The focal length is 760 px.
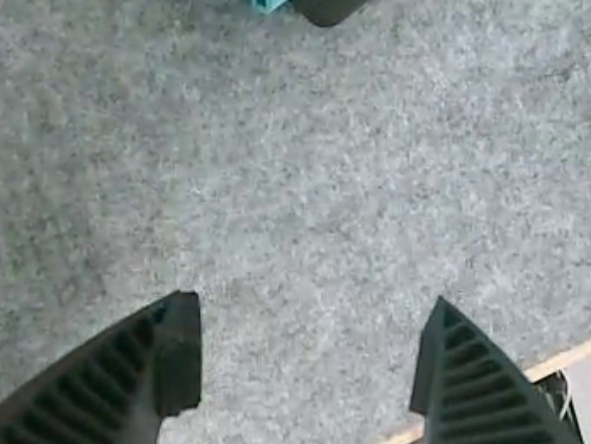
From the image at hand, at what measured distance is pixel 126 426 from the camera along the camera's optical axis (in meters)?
0.102

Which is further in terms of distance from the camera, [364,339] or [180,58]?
[364,339]

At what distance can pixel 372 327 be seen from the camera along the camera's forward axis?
269 mm

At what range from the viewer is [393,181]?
26.2cm

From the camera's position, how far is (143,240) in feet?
0.771

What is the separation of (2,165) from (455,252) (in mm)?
155

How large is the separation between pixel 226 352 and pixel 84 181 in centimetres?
7.3

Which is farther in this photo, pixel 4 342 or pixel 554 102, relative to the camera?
pixel 554 102

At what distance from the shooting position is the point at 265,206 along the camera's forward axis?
0.811 ft

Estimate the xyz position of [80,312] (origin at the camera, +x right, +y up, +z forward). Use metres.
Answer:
(-0.066, -0.028, 0.233)

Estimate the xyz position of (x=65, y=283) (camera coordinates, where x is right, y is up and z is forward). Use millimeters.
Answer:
(-70, -19, 230)

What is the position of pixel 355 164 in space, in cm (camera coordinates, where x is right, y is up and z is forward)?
(2.0, 1.9, 25.6)

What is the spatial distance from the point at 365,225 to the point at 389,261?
1.6 centimetres

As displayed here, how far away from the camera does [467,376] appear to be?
4.32 inches

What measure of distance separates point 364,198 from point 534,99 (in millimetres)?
73

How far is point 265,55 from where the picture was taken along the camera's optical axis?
239mm

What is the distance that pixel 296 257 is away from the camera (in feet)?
0.833

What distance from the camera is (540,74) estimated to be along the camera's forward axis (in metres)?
0.275

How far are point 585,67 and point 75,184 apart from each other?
7.25 inches

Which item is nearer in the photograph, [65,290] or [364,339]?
[65,290]

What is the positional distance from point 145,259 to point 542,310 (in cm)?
15.1
